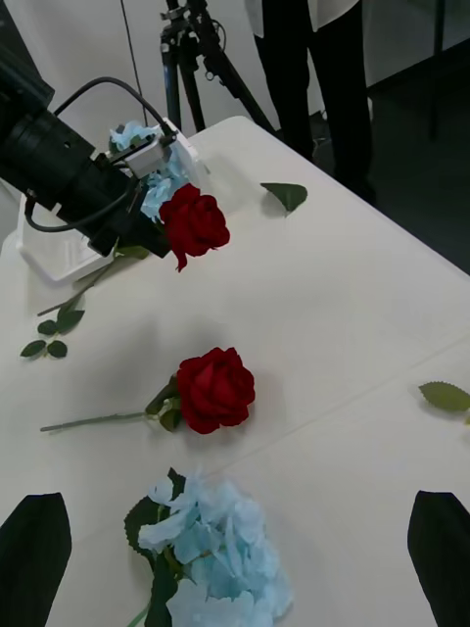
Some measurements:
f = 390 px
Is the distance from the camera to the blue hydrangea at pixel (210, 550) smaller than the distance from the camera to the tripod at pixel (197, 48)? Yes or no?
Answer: Yes
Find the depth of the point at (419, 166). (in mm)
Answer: 1824mm
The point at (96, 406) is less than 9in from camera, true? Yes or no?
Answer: No
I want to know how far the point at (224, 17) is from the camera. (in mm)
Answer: 2032mm
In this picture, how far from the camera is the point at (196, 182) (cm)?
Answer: 74.1cm
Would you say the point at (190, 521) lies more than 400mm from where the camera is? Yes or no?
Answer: No
